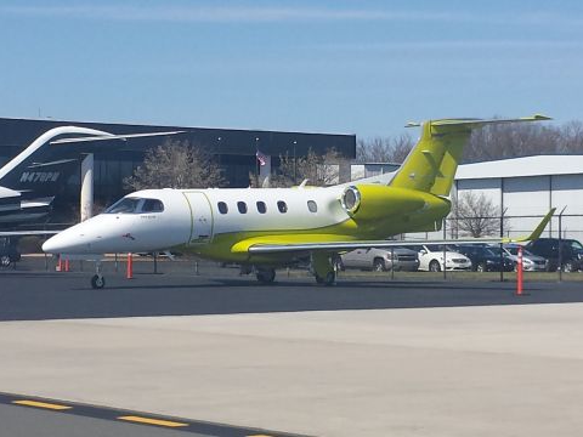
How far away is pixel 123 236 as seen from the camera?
33.8 m

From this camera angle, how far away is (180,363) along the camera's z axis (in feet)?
50.8

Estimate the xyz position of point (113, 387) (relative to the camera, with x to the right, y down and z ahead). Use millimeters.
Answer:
(-1827, 1739, 13172)

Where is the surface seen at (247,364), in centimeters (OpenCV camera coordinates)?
(-53, 175, 1535)

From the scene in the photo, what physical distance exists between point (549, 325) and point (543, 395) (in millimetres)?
8906

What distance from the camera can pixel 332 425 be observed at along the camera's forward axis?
1085cm

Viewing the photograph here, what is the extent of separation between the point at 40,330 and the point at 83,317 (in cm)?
326

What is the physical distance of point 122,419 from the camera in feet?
36.5

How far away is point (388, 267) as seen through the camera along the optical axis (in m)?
54.2

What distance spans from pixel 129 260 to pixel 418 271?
16.5 metres

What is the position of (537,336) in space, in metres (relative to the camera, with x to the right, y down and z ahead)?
(3.68, 1.77, 19.32)

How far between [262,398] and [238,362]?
3.19 metres

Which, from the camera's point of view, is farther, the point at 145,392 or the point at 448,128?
the point at 448,128

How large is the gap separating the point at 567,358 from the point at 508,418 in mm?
5179

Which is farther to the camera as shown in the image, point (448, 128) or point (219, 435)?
point (448, 128)

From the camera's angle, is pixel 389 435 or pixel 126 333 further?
pixel 126 333

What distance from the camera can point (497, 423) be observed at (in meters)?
10.9

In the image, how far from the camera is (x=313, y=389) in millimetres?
13162

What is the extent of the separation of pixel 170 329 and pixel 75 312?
181 inches

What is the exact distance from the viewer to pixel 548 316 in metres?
23.8

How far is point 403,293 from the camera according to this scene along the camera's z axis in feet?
106

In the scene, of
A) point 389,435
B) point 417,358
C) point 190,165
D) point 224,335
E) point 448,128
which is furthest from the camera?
point 190,165

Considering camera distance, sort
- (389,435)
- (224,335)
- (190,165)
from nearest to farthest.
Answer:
1. (389,435)
2. (224,335)
3. (190,165)
